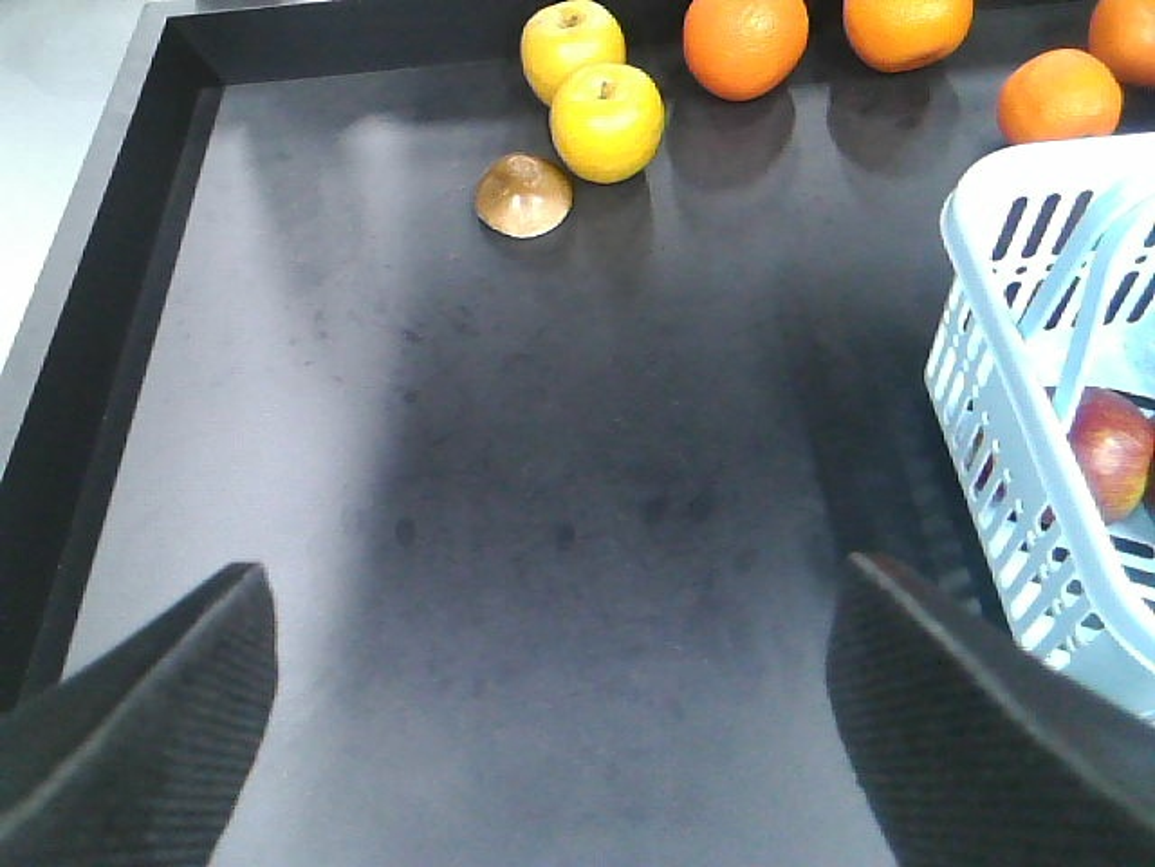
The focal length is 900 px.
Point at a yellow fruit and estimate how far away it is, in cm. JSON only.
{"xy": [607, 112], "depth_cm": 60.7}
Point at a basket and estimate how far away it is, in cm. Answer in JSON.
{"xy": [1049, 235], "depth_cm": 47.0}
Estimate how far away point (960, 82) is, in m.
0.684
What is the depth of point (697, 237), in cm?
61.7
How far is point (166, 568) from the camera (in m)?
0.503
